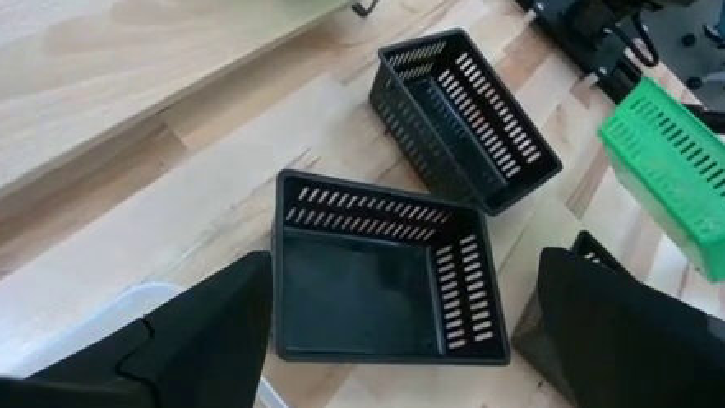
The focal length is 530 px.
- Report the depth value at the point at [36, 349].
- About 0.270 meters from the camera.
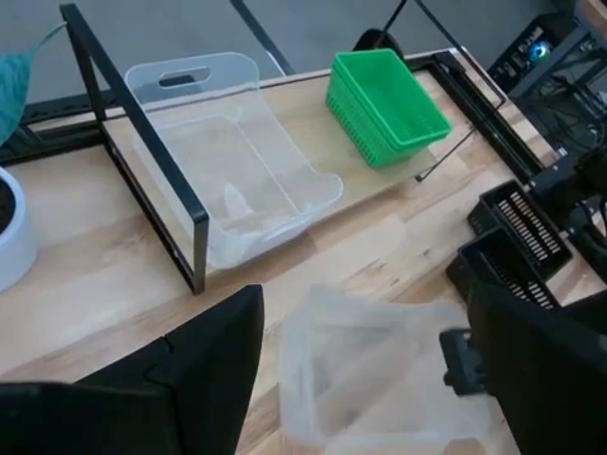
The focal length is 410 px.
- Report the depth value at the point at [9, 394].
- About 0.037 meters from the camera.
